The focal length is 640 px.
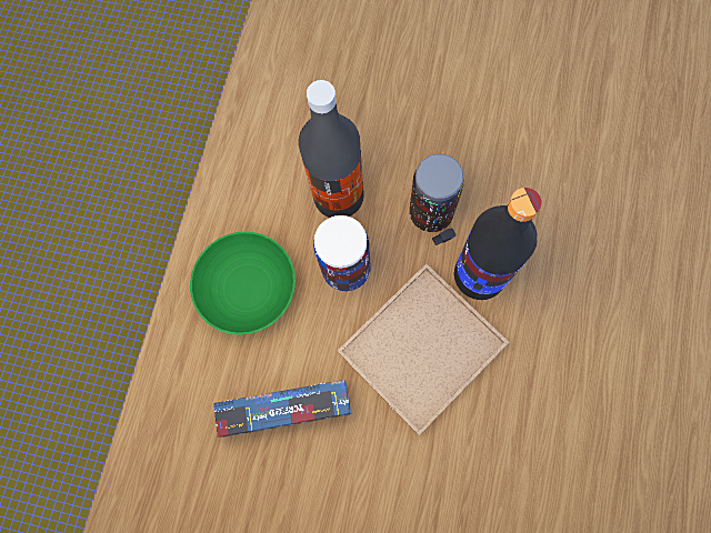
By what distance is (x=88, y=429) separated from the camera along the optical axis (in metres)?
1.56

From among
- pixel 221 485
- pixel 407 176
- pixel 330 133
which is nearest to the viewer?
pixel 330 133

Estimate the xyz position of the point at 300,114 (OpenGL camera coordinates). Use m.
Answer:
(-0.086, 0.237, -1.001)

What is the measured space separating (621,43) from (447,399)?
0.62 metres

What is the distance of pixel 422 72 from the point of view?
1.01 m

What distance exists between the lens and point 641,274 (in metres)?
0.92

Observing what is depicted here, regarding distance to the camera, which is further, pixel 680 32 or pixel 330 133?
pixel 680 32

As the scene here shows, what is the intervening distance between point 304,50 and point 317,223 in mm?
294

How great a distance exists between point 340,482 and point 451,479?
0.15 metres

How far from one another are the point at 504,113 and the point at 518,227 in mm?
382

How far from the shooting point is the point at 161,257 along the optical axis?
5.461 ft

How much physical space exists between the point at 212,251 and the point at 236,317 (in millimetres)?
100

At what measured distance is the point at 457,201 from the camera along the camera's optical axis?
33.46 inches

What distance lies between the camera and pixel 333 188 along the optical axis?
83.4 centimetres

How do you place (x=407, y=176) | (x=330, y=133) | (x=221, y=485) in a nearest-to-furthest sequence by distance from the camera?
1. (x=330, y=133)
2. (x=221, y=485)
3. (x=407, y=176)

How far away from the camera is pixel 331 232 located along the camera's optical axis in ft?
2.62

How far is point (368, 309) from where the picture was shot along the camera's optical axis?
36.21 inches

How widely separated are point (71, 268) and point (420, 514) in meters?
1.21

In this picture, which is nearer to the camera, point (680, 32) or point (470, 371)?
point (470, 371)

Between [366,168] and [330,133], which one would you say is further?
[366,168]

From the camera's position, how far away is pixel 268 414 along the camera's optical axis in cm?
85.0

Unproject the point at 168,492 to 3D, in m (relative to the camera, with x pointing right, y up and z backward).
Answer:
(-0.253, -0.306, -0.867)

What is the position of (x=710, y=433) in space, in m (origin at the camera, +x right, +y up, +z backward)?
(0.476, -0.224, -0.860)
